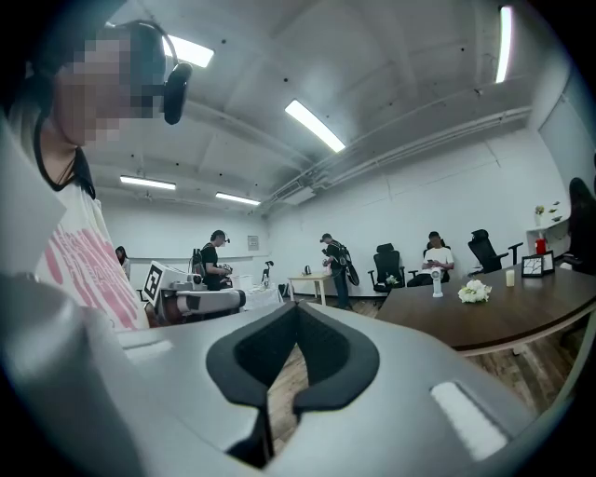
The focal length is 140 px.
Of the two, the point at (366, 279) and the point at (333, 155), the one nearest the camera is the point at (333, 155).
The point at (190, 170) has a depth from the camera of 2.82 m.
Between the point at (244, 210) and the point at (175, 307), the one closer to the camera is the point at (175, 307).
Comparing the point at (317, 107) with the point at (281, 198), the nearer to the camera is the point at (317, 107).
